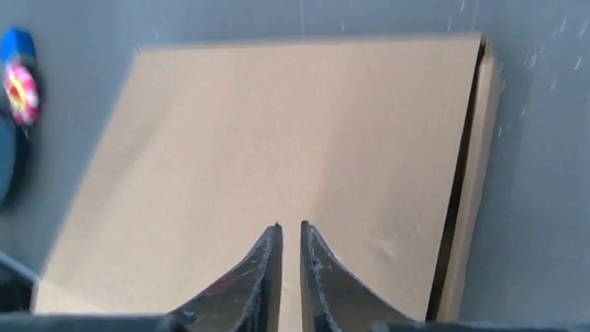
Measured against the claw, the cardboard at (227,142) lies left.
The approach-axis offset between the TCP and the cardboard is 10 centimeters.
